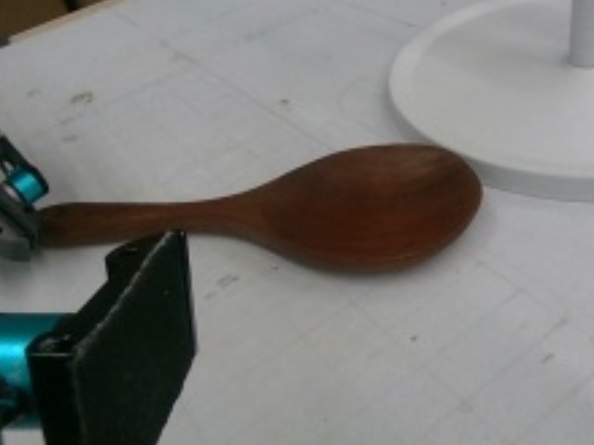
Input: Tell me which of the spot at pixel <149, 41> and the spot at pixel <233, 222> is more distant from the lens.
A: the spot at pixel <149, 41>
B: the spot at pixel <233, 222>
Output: A
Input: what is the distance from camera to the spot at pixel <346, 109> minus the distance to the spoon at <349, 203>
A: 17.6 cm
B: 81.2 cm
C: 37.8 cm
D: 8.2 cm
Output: D
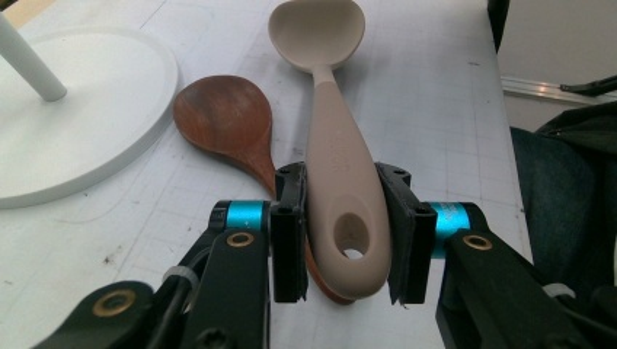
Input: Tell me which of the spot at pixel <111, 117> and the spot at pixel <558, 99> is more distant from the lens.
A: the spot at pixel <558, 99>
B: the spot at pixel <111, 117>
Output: A
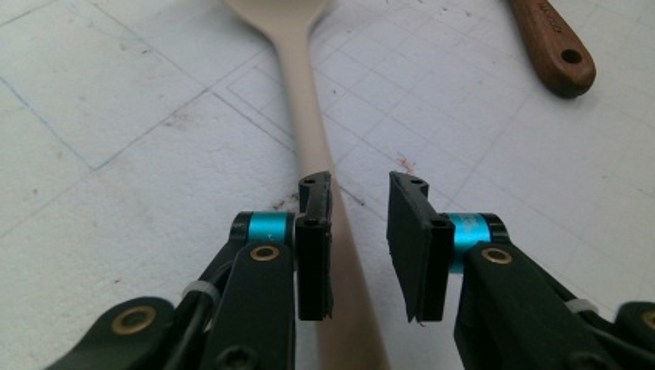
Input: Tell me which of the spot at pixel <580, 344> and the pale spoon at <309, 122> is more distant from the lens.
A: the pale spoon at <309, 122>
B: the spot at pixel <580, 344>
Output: A
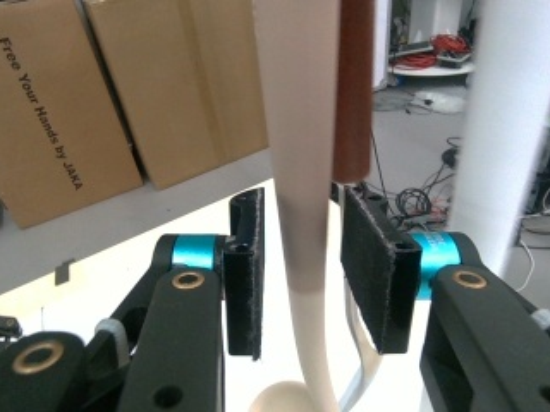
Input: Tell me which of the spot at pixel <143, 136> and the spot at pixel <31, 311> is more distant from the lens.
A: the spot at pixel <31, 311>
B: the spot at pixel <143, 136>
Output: B
